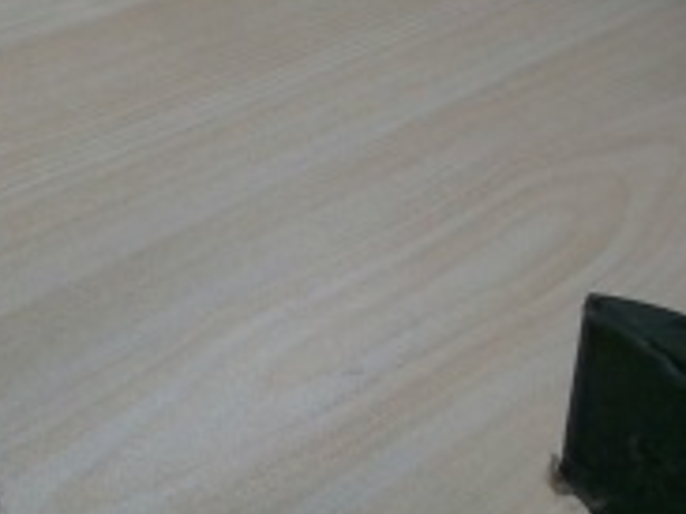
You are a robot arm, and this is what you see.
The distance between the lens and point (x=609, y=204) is 23.9 centimetres.
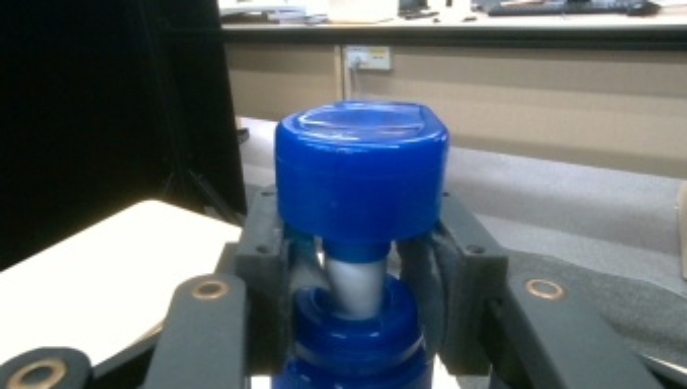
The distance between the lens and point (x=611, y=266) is 142.9 centimetres.
